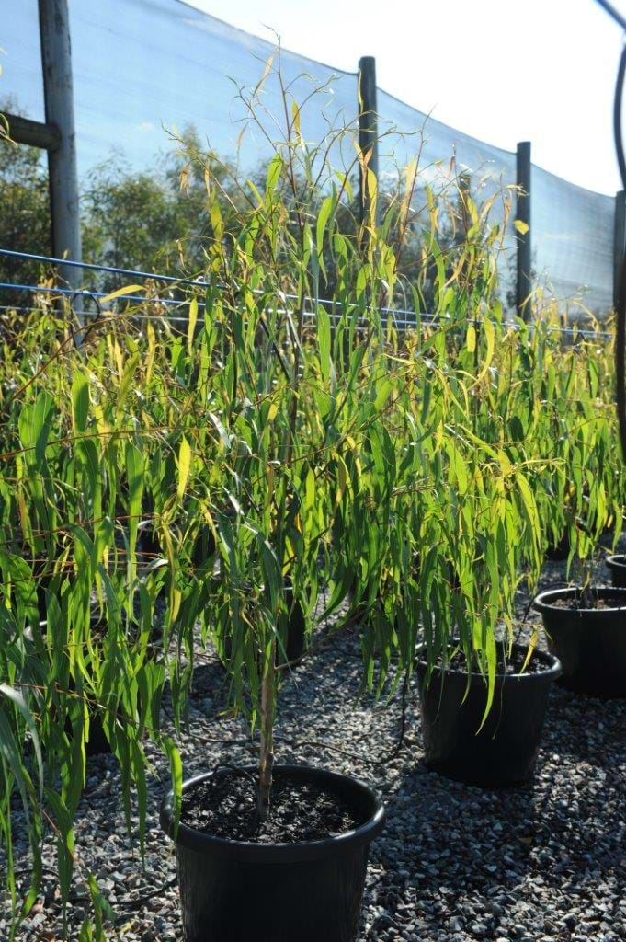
For the black plastic pot at (500, 725), the width is 0.3 m.
The distance between the lens and the yellowing leaf at (184, 466) is 2.3 m.
Comparing the yellowing leaf at (184, 466) with the black plastic pot rim at (278, 850) by longest dimension, the larger is the black plastic pot rim.
